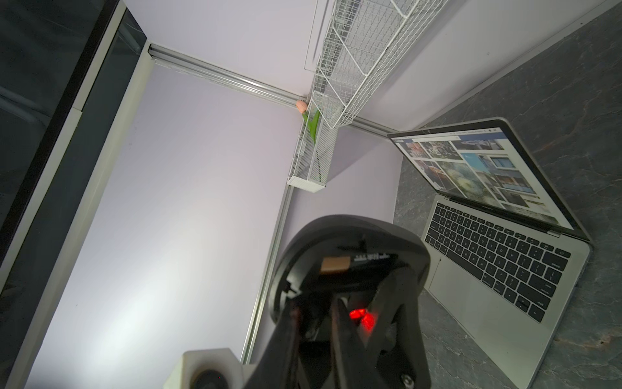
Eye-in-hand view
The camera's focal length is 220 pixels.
| lateral gap from the fingertips to the laptop at column 506, row 239 | right 335 mm |
| jaw tips to the laptop at column 506, row 239 forward along the approach axis | 243 mm |
